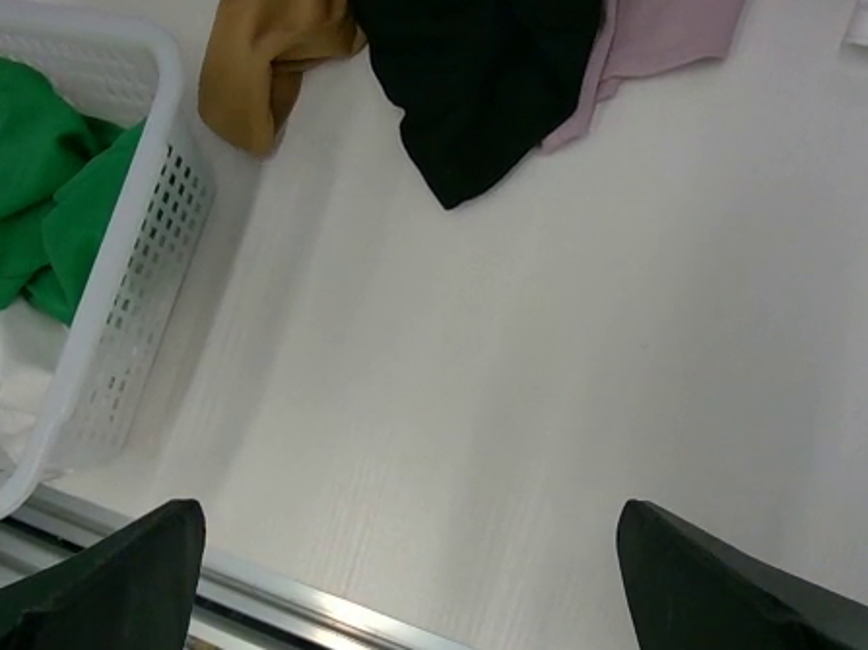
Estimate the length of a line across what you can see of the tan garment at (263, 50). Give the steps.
True size ~ 8.4 cm
Endpoints: (209, 49), (354, 52)
Size in pixels = sqrt((354 - 209)**2 + (52 - 49)**2) = 145 px
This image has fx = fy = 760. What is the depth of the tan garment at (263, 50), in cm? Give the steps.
Distance from the camera = focal length * true size / size in pixels = 760 * 8.4 / 145 = 44.0 cm
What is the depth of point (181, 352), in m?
0.462
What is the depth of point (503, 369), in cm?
40.4
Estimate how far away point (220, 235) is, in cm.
46.9
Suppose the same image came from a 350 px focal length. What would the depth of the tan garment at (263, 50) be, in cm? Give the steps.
Distance from the camera = focal length * true size / size in pixels = 350 * 8.4 / 145 = 20.3 cm
